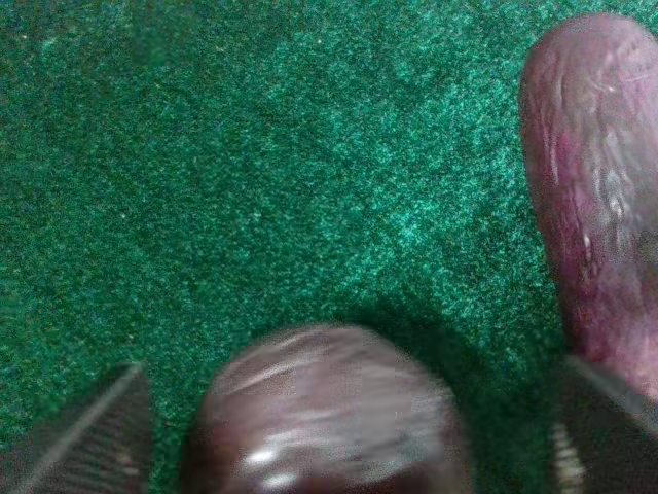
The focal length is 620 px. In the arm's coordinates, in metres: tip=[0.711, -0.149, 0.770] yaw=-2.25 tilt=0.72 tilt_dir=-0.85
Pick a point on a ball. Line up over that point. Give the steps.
Ball: pixel (329, 396)
Where the gripper would land: (352, 403)
Error right in the picture ≈ -0.005 m
Error up in the picture ≈ 0.001 m
Picture right, in the arm's axes = (cos(yaw), sin(yaw)) = (cos(-2.25), sin(-2.25)) = (-0.628, -0.778)
Picture up, in the arm's axes = (-sin(yaw), cos(yaw)) = (0.778, -0.628)
Move = error right × picture right + error up × picture up = -0.005 × (-0.628, -0.778) + 0.001 × (0.778, -0.628) = (0.004, 0.003) m
Target = tip + move = (0.711, -0.149) + (0.004, 0.003) = (0.715, -0.146) m
Length of the move = √(0.004² + 0.003²) = 0.005 m
Lined up already (within 0.02 m)? 0.005 < 0.02, so yes
